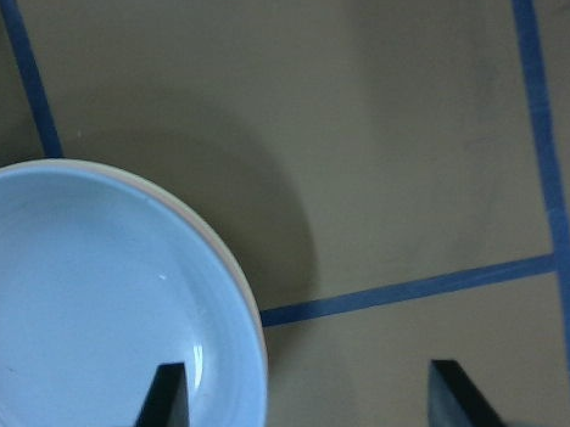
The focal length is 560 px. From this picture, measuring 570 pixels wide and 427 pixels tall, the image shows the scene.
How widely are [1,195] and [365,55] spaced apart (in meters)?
0.190

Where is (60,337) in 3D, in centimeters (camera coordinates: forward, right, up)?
(31.1, -12.4, -6.8)

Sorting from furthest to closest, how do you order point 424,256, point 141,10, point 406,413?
1. point 406,413
2. point 424,256
3. point 141,10

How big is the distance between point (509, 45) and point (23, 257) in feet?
0.884

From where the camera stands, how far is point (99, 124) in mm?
288

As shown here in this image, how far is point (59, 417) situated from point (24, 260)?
0.304 ft

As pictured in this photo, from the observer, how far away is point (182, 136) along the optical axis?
287mm

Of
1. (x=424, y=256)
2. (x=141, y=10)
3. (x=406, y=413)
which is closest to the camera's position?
(x=141, y=10)

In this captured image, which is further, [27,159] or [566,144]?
[27,159]

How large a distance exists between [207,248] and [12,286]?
0.404ft

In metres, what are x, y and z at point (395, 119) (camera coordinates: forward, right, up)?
(0.278, 0.055, 0.046)

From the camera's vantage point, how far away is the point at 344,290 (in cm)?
30.2

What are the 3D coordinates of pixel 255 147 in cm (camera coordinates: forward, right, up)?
(28.6, -1.5, 3.4)

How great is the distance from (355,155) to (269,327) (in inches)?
4.13

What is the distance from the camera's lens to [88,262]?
0.978 feet

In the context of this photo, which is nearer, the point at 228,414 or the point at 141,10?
the point at 141,10

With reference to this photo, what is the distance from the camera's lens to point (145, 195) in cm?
25.6

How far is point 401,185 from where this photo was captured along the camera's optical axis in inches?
11.26

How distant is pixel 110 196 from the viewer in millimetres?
272

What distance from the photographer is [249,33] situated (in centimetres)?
27.2

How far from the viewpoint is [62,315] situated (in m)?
0.308

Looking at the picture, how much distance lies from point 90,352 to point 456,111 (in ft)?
0.760
